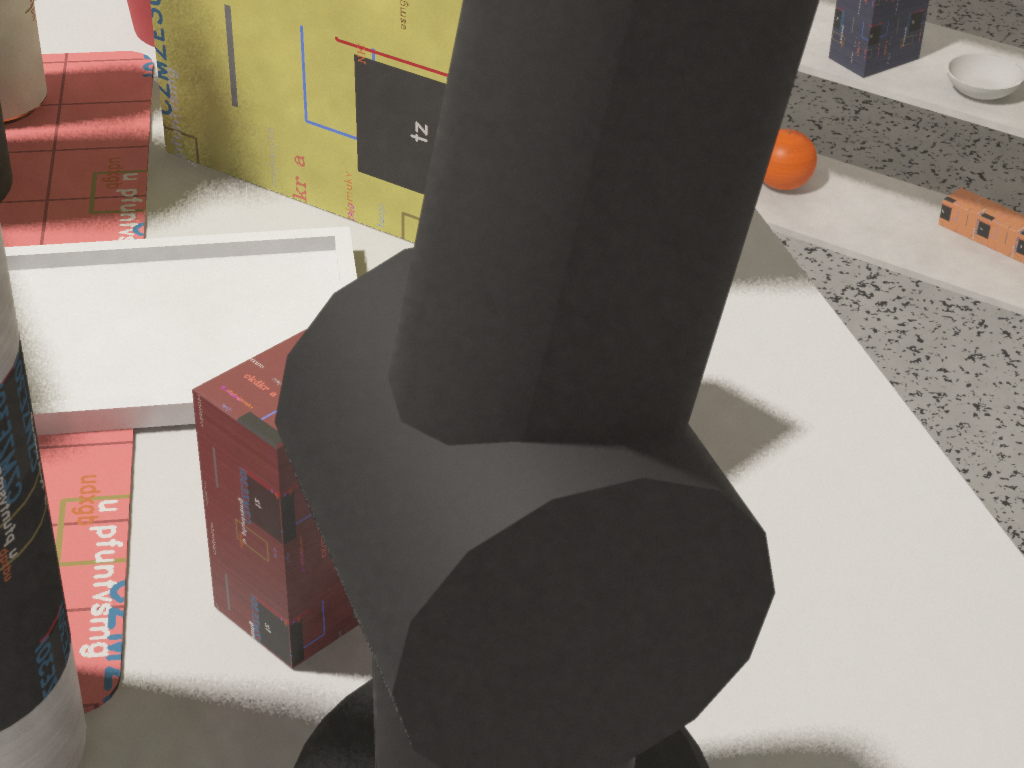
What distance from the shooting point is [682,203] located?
37.2 centimetres

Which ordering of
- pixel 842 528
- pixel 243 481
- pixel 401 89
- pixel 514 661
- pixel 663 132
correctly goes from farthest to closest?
pixel 401 89 > pixel 842 528 > pixel 243 481 > pixel 514 661 > pixel 663 132

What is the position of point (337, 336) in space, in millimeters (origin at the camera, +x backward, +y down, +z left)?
(-452, -12, 43)

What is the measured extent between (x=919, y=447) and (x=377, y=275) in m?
0.310

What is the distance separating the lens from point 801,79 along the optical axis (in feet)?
9.106

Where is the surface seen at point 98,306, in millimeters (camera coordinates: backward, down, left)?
(-753, -31, 168)

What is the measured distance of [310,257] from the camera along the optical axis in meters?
0.785

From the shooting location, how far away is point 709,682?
0.441 m

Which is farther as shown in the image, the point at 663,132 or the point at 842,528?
the point at 842,528

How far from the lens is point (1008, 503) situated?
2010 mm

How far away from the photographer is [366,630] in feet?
1.369

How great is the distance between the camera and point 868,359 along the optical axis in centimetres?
74.4

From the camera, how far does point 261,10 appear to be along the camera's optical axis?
78.2cm

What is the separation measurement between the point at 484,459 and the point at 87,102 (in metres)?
0.552

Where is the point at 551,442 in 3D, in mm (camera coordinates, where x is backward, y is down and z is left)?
(-401, 13, -9)

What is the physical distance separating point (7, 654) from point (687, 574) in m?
0.205

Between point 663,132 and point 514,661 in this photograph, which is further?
point 514,661

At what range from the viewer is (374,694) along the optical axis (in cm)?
49.0

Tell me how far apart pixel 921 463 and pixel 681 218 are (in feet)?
1.134

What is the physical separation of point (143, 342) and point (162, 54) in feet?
0.530

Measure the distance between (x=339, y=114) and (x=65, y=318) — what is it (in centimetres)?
14.5

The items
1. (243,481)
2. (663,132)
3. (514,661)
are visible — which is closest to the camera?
(663,132)

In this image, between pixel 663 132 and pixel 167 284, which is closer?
pixel 663 132
